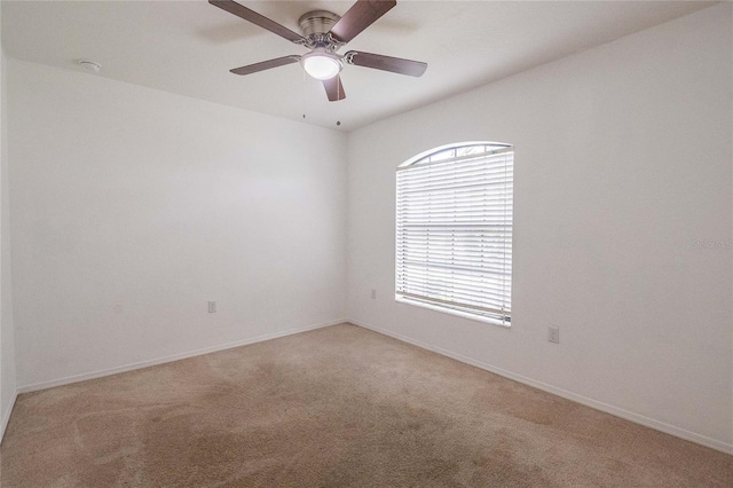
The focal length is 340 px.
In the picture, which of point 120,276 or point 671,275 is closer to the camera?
point 671,275

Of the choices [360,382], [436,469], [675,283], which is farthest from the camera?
[360,382]

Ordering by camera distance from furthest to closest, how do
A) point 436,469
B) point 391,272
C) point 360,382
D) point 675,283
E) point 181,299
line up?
1. point 391,272
2. point 181,299
3. point 360,382
4. point 675,283
5. point 436,469

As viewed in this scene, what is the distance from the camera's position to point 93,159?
3.03 m

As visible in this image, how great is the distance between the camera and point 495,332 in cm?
317

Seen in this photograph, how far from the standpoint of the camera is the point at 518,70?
9.50 ft

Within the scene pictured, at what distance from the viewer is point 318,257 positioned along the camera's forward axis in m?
4.61

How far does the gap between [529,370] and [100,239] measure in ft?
12.9

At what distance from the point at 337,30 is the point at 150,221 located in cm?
257

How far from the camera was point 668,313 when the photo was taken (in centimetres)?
224

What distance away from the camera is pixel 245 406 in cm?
257

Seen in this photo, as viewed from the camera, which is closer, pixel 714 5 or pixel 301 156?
pixel 714 5

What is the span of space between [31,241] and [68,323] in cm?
74

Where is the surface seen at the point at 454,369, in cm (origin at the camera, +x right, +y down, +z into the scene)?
(82, 118, 323)

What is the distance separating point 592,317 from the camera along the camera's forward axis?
257 cm

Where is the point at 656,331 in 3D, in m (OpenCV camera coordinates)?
(1.93, 0.58, 2.29)

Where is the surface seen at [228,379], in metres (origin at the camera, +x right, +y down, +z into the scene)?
(-1.21, 1.19, 3.03)

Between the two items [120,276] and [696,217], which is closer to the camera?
[696,217]

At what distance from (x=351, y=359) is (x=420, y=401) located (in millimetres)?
1043

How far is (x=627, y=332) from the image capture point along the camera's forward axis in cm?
241

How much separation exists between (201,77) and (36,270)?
210 cm

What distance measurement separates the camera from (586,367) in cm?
259

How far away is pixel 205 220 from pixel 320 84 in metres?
1.84
